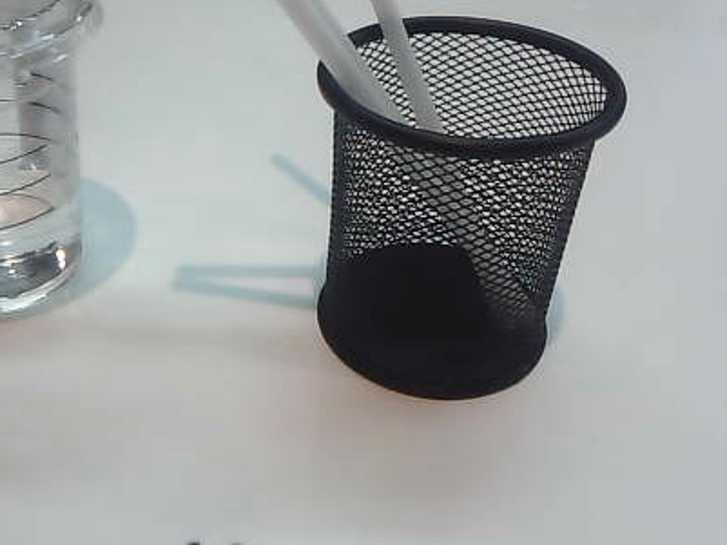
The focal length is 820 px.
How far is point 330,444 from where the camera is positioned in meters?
0.263

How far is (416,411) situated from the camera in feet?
0.910

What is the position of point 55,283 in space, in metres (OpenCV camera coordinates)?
(-0.116, 0.004, 0.302)

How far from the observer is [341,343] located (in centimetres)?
29.2

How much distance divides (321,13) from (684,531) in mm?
182

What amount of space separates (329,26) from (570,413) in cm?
15.0

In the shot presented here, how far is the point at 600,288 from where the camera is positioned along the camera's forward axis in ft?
1.103

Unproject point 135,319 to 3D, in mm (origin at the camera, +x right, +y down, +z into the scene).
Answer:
(-85, 18, 300)

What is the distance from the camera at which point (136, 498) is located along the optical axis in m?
0.241

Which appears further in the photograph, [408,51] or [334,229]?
[334,229]

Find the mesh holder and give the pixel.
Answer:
[465, 210]

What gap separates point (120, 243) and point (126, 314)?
43 mm

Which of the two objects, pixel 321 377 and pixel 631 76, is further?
pixel 631 76

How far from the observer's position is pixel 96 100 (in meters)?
0.425

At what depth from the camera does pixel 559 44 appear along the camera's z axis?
269 mm

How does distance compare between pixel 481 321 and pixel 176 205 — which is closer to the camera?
pixel 481 321

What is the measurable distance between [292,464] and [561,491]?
0.268ft

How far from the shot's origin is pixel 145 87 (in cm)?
44.1
